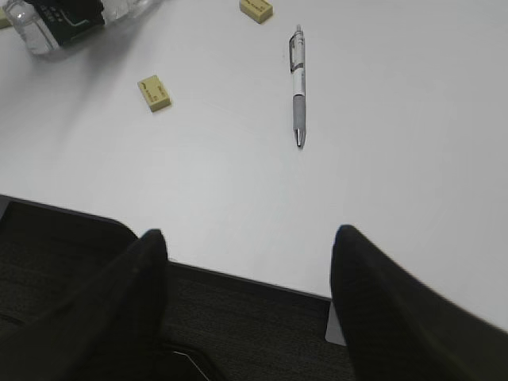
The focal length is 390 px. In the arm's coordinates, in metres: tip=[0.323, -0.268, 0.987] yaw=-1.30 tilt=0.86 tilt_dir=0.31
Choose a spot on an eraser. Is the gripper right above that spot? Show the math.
Eraser: at (155, 95)
Where the gripper would land: (266, 344)
Gap right in the picture ≈ -0.099 m
Gap up in the picture ≈ 0.207 m
Picture right, in the arm's axes = (cos(yaw), sin(yaw)) = (cos(-1.30), sin(-1.30)) = (0.267, -0.964)
Picture up, in the arm's axes = (-sin(yaw), cos(yaw)) = (0.964, 0.267)
Move = gap right * picture right + gap up * picture up = -0.099 * (0.267, -0.964) + 0.207 * (0.964, 0.267) = (0.173, 0.151) m
Target = tip + move = (0.323, -0.268) + (0.173, 0.151) = (0.496, -0.117) m
Length of the move = sqrt(0.173^2 + 0.151^2) = 0.230 m
Lined up (within 0.02 m)? 0.230 >= 0.02, so no
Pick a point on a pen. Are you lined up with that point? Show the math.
Pen: at (297, 43)
Where the gripper would land: (266, 344)
Gap right in the picture ≈ 0.044 m
Gap up in the picture ≈ 0.269 m
Picture right, in the arm's axes = (cos(yaw), sin(yaw)) = (cos(-1.30), sin(-1.30)) = (0.267, -0.964)
Picture up, in the arm's axes = (-sin(yaw), cos(yaw)) = (0.964, 0.267)
Move = gap right * picture right + gap up * picture up = 0.044 * (0.267, -0.964) + 0.269 * (0.964, 0.267) = (0.271, 0.029) m
Target = tip + move = (0.323, -0.268) + (0.271, 0.029) = (0.594, -0.239) m
Length of the move = sqrt(0.271^2 + 0.029^2) = 0.273 m
Lined up (within 0.02 m)? 0.273 >= 0.02, so no
